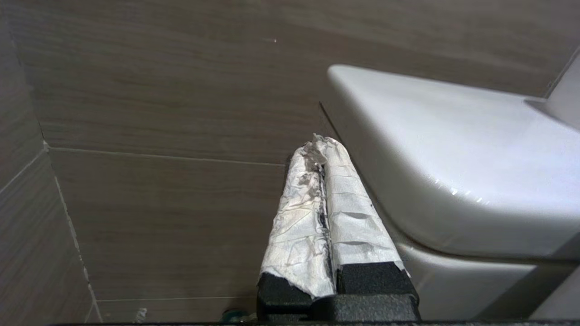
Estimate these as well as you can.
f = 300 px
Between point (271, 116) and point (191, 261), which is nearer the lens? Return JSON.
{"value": "point (271, 116)"}
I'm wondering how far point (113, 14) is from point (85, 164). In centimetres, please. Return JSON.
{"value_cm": 19.1}
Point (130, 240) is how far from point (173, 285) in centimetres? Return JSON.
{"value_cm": 13.7}
